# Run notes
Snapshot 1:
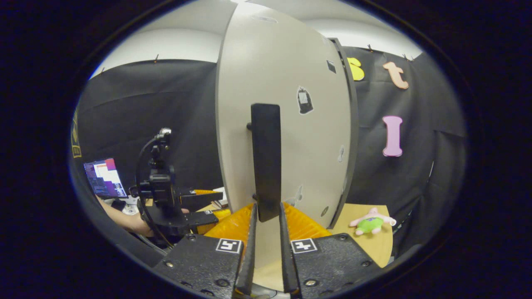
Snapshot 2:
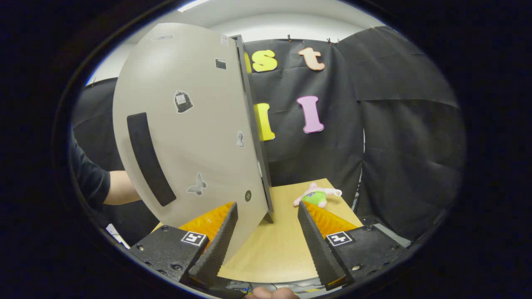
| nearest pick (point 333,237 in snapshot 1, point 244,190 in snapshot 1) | point 333,237 in snapshot 1 |
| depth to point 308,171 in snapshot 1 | 8.7 inches |
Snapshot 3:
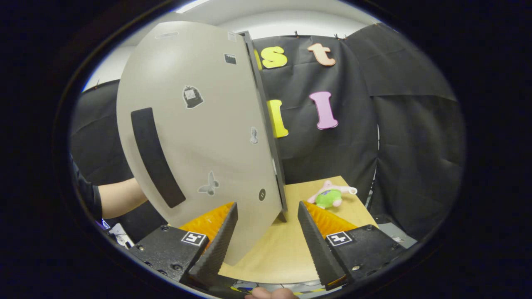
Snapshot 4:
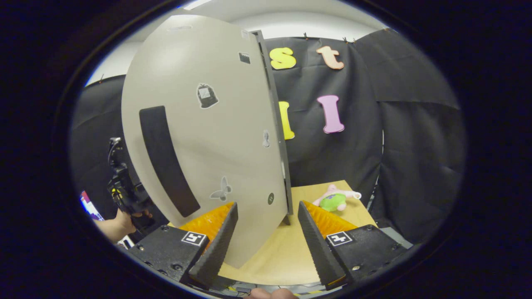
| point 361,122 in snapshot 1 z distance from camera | 26.1 inches |
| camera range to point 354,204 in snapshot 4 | 19.7 inches |
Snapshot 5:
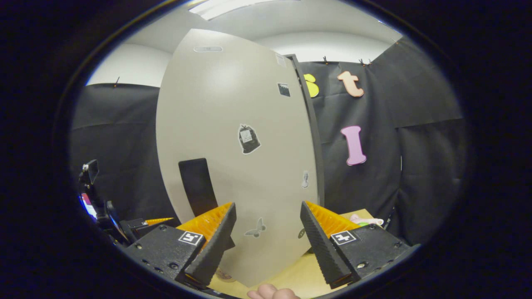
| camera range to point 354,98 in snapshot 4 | 27.0 inches |
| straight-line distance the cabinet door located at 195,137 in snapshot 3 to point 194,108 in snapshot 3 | 2.1 inches |
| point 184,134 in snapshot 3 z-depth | 6.2 inches |
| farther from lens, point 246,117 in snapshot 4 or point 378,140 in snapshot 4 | point 378,140 in snapshot 4 |
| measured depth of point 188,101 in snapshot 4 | 5.7 inches |
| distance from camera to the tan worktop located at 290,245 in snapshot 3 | 14.4 inches |
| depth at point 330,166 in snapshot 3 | 33.9 inches |
